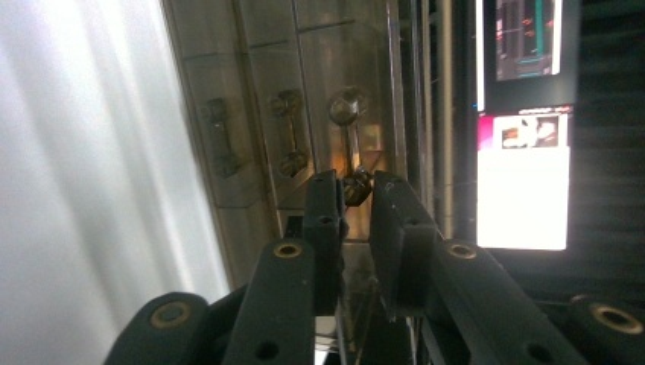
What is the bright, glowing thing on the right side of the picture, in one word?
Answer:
Screen
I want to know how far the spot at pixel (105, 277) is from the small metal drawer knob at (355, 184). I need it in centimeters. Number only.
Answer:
9.6
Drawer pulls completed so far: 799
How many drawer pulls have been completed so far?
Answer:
799 drawer pulls
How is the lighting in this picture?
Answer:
It is mostly dim, with a bright white area on the left and a glowing, overexposed screen on the right.
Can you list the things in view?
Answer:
There are black gripper jaws, metal knobs or handles on a clear, drawer-like unit, a bright white surface on the left, and lit screens on the right.
